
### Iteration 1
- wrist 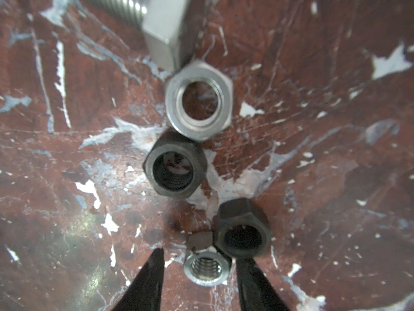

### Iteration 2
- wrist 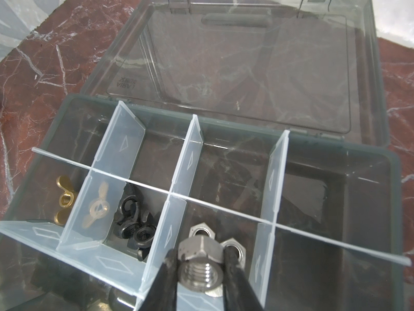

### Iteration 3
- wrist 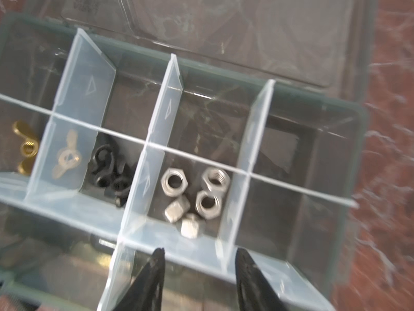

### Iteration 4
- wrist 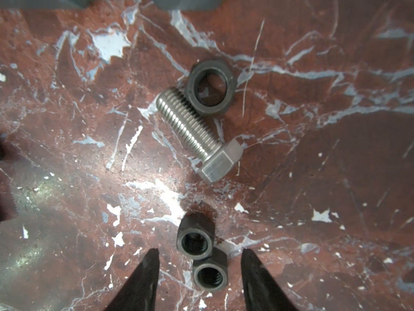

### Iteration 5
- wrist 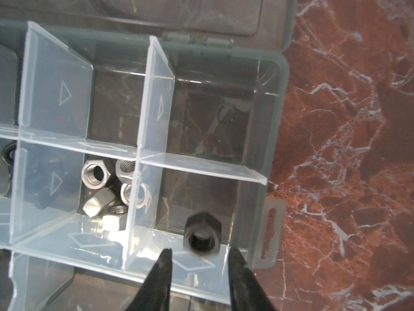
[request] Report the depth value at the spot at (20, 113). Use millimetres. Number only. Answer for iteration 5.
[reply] 97
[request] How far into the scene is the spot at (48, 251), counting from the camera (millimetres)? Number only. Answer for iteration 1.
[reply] 110
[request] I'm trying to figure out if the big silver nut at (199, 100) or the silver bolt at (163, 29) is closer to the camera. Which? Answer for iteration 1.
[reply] silver bolt
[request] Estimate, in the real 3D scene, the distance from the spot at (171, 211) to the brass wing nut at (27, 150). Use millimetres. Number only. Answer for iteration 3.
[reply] 158
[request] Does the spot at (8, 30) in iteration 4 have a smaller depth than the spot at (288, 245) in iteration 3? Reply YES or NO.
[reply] YES
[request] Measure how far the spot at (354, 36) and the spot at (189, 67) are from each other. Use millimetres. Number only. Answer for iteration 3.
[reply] 177
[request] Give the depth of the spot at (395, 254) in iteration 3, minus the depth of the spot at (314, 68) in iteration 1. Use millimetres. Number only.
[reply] 107
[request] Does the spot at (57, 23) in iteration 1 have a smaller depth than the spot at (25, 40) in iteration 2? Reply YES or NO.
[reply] YES
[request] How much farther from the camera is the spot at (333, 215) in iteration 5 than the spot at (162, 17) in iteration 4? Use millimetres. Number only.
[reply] 63
